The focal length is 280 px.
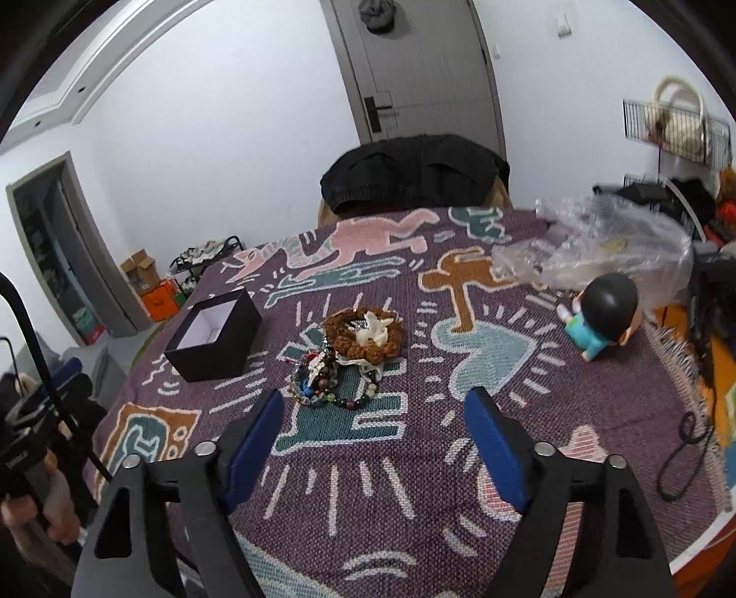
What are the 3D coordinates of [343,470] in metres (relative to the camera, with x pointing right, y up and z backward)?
(-0.023, -0.125, -0.206)

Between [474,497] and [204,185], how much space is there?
2181 millimetres

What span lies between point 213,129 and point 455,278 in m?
1.92

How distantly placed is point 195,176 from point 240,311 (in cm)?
188.5

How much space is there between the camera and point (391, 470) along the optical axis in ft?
0.65

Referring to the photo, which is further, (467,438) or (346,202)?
(346,202)

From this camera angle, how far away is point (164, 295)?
205.5 cm

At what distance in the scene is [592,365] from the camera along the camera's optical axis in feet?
0.69

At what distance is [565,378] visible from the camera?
8.42 inches

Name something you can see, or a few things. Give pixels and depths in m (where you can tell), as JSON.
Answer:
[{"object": "jewelry", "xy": [343, 364]}, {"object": "brown beaded bracelet", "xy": [364, 334]}, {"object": "empty black box", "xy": [214, 336]}, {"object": "patterned counter", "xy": [414, 460], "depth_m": 0.196}]

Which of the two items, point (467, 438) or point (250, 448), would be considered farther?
point (467, 438)

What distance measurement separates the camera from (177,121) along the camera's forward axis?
1.25 meters

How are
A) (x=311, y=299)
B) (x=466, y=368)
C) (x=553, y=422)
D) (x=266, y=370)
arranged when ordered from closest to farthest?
(x=553, y=422) → (x=466, y=368) → (x=266, y=370) → (x=311, y=299)

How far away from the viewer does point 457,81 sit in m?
1.16

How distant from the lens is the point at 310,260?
53.0 cm

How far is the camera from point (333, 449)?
0.22 metres

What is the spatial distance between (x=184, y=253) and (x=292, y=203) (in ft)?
3.06

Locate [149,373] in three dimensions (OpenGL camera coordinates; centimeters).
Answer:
(-38.1, -9.7, -36.6)
